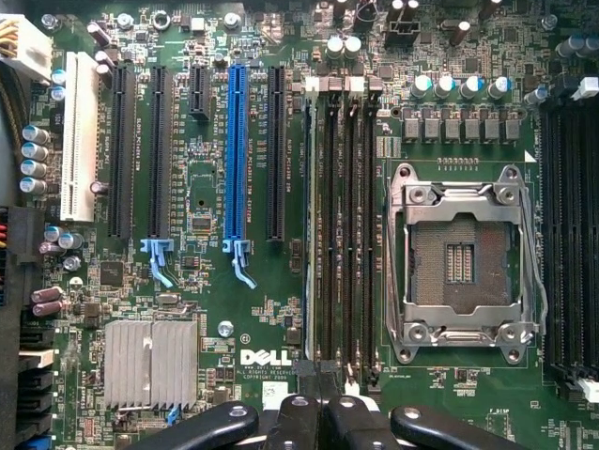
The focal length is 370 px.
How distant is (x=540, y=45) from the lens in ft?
0.655

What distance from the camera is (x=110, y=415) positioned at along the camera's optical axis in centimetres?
19.3

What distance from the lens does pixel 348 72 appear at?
20.0 cm

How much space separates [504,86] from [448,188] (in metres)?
0.060

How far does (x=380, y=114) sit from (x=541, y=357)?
0.153 m

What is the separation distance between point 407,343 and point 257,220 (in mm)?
100

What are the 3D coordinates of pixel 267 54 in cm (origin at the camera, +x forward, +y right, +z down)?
(20.2, -1.8, -9.3)

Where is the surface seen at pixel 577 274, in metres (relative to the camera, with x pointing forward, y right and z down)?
(0.190, 0.145, 0.026)

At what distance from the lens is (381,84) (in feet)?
0.592

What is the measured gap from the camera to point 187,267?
0.196m

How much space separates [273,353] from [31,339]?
12.6 cm

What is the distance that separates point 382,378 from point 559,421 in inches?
3.70

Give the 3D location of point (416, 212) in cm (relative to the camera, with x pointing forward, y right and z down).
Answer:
(18.8, 5.9, -0.6)

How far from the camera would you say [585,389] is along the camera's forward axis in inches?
6.88

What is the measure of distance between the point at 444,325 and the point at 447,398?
0.130 ft

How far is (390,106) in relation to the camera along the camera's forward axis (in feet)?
0.652

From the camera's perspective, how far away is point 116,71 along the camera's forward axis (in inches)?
7.56

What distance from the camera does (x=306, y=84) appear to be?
0.181 meters
